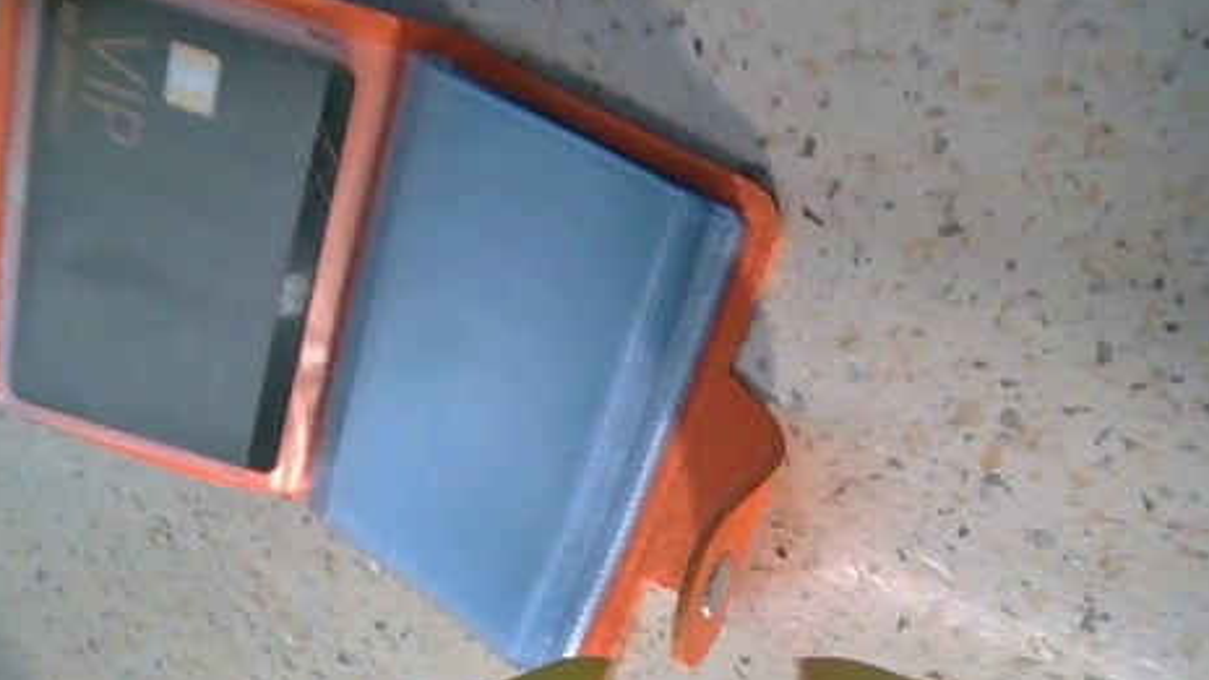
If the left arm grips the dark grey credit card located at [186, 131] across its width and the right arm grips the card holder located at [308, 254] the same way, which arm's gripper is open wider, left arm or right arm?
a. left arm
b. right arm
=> b.
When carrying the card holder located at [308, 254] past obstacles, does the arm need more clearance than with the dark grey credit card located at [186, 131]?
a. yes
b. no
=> a.
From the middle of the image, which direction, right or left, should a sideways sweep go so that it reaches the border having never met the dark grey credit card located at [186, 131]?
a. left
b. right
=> b.
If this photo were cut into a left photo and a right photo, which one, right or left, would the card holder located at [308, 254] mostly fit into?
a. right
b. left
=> b.
